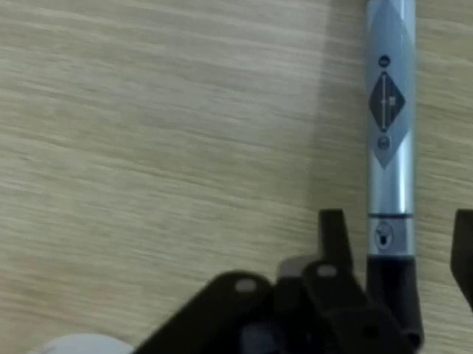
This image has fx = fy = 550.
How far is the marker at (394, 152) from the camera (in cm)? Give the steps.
Real span ≈ 1.5 cm
Edges: (368, 153), (414, 152)
Apparent span = √((414 − 368)² + (153 − 152)²) = 46 px
Distance = focal length × real span ÷ apparent span = 550 × 1.5 ÷ 46 = 17.9 cm
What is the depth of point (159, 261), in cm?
19.9
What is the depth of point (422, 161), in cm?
19.2
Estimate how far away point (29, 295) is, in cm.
20.2
